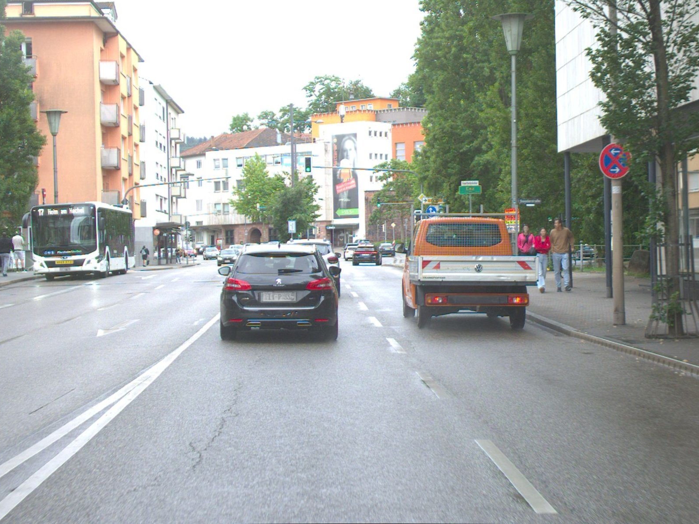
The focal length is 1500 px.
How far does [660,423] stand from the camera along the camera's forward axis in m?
12.6

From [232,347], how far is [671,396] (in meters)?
8.34

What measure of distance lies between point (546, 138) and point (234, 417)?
43.8 m

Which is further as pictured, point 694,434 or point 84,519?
point 694,434

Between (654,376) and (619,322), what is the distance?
29.6ft

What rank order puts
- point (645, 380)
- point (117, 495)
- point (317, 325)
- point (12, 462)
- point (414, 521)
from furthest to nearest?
point (317, 325) > point (645, 380) > point (12, 462) > point (117, 495) > point (414, 521)

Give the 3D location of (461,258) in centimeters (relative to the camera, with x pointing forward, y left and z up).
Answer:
(2641, -197, 6)

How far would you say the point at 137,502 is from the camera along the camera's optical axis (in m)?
8.93

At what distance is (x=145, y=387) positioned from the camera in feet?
52.1

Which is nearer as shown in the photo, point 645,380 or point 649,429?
point 649,429

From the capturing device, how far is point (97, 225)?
57.7 metres

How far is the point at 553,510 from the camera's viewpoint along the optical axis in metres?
8.82

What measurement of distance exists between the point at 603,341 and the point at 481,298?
143 inches

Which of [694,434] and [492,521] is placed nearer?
[492,521]

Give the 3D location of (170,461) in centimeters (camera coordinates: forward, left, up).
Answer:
(1043, 124, -138)

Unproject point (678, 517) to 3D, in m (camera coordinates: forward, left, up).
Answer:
(8.46, -1.86, -1.44)

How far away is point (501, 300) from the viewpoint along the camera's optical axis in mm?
24210

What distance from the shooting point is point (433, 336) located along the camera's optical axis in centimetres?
2433

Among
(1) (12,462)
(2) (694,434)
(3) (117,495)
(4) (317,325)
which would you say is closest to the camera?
(3) (117,495)

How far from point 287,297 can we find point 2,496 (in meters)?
12.3

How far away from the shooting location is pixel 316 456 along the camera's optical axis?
10889 mm

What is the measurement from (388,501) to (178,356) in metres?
11.1

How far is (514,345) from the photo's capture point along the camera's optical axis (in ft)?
73.2
